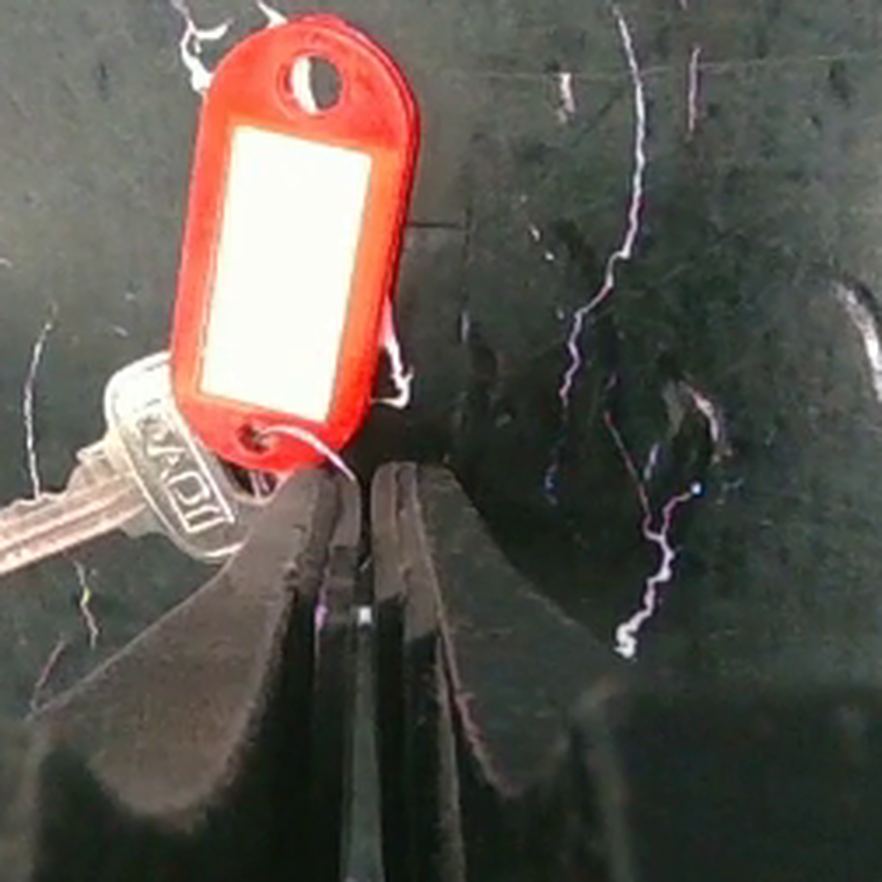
If the camera image is displayed rotated a half-turn, which side, right or left, would the red-tagged silver key at pixel 145,477 be on relative to the red key tag at pixel 302,180? Right
Suppose wrapping paper unrolled sideways across the frame reached the red-tagged silver key at pixel 145,477 first and the red key tag at pixel 302,180 second. Which edge, right or left, did it start at? Left
